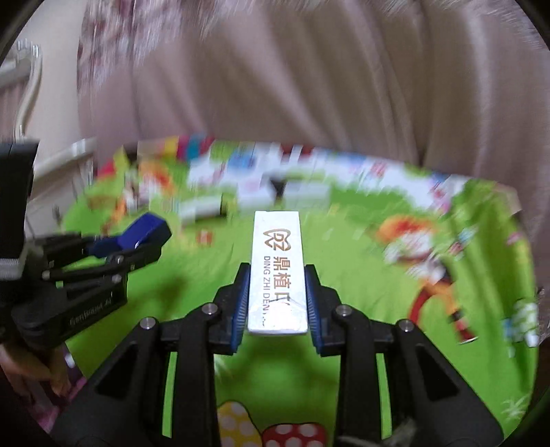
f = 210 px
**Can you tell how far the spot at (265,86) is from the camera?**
approx. 47.0 centimetres

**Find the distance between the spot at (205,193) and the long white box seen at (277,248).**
approx. 41.1 centimetres

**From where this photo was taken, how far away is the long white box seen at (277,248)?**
approx. 12.0 centimetres

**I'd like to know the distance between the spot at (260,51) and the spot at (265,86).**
approx. 9.9 centimetres

